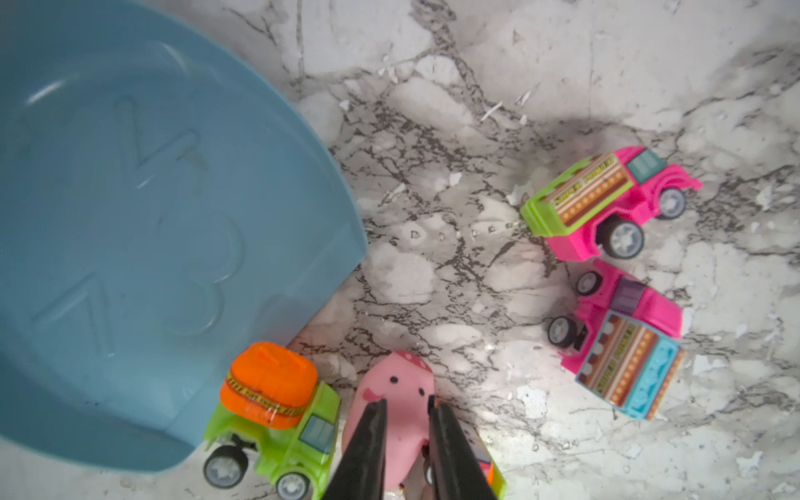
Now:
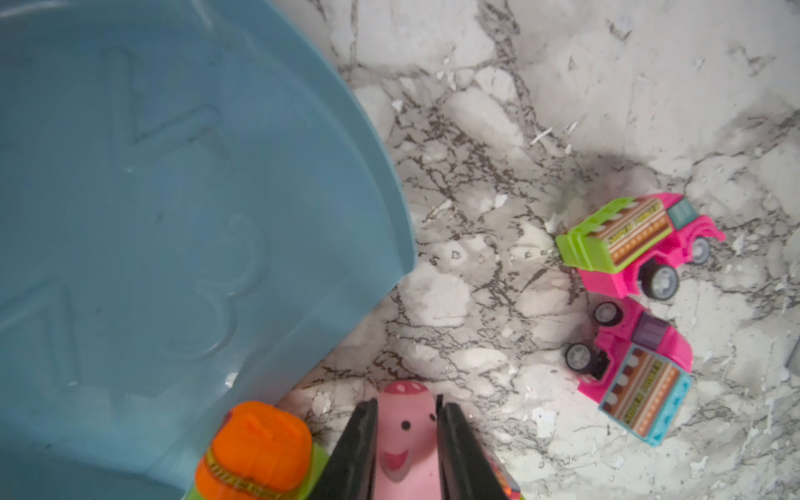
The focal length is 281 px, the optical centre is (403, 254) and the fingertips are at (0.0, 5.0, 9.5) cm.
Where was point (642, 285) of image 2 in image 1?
[603, 245]
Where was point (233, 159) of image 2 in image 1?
[211, 169]
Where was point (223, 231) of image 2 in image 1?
[208, 227]
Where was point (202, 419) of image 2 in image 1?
[205, 385]
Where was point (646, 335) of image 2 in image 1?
[623, 300]
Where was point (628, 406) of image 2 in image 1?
[602, 375]
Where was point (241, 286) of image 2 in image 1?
[225, 272]
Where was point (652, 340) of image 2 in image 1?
[629, 304]
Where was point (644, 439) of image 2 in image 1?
[625, 410]
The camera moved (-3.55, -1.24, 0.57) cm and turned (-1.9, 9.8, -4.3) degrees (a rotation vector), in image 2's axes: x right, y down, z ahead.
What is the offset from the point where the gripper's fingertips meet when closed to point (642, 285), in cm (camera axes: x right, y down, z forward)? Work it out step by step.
In image 1: (603, 245)
Lens distortion: small
Without the rotation = (603, 245) rotated by (1.9, -9.8, 4.3) degrees = (538, 249)
Parallax in x = 538 − 642 = -104 px
Pixels from centre = 538 − 403 = 135 px
Depth = (focal length × move right − pixels from centre × move ahead) / parallax = (281 × (-3.55) − 135 × 0.57) / (-104) = (-997.55 − 76.95) / (-104) = -1074.5 / (-104) = 10.3 cm
Right of the camera = (x − centre x) × depth / focal length = (642 − 403) × 10.3 / 281 = 8.8 cm
Down from the camera = (y − centre y) × depth / focal length = (285 − 254) × 10.3 / 281 = 1.1 cm
Offset = (right, down, depth) − fingertips = (8.8, 1.1, 10.3) − (0.0, 5.0, 9.5) = (8.8, -3.9, 0.8) cm
Would the fingertips close on that exact spot? no
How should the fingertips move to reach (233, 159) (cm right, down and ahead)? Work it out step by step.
In image 1: (211, 169)
Lens distortion: small
Without the rotation = (211, 169) rotated by (1.9, -9.8, 4.3) degrees = (136, 127)
Parallax in x = 136 − 233 = -97 px
Pixels from centre = 136 − 403 = -267 px
Depth = (focal length × move right − pixels from centre × move ahead) / parallax = (281 × (-3.55) − (-267) × 0.57) / (-97) = (-997.55 − (-152.19)) / (-97) = -845.36 / (-97) = 8.7 cm
Right of the camera = (x − centre x) × depth / focal length = (233 − 403) × 8.7 / 281 = -5.3 cm
Down from the camera = (y − centre y) × depth / focal length = (159 − 254) × 8.7 / 281 = -2.9 cm
Offset = (right, down, depth) − fingertips = (-5.3, -2.9, 8.7) − (0.0, 5.0, 9.5) = (-5.3, -7.9, -0.8) cm
Would the fingertips close on that exact spot? no
